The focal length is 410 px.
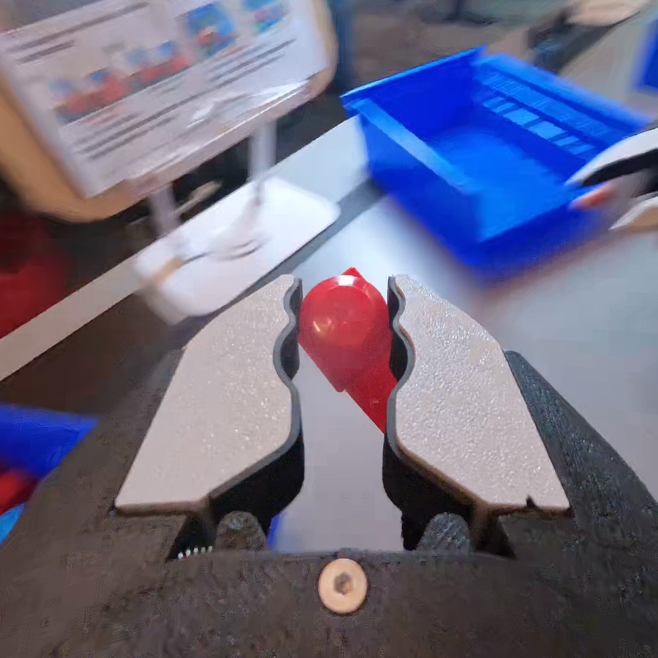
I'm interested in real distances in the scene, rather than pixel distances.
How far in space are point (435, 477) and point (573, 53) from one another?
1087 mm

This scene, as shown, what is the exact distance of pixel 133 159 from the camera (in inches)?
13.62

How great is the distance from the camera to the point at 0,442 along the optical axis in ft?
1.044

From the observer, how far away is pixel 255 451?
7.3 centimetres

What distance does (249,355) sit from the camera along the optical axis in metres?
0.094

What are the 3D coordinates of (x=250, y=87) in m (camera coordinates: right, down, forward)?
(-0.076, -0.240, 0.393)

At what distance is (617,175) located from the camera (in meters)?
0.295

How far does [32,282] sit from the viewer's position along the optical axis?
4.661 ft

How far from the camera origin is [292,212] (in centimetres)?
55.1

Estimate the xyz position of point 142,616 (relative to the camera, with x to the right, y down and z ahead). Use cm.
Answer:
(-2.1, 3.3, 5.0)

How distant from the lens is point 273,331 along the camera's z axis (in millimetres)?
101

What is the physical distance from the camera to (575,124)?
0.462 m

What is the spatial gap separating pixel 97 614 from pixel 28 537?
0.020 metres

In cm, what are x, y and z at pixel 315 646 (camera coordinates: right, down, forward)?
(-0.1, 3.5, 4.7)
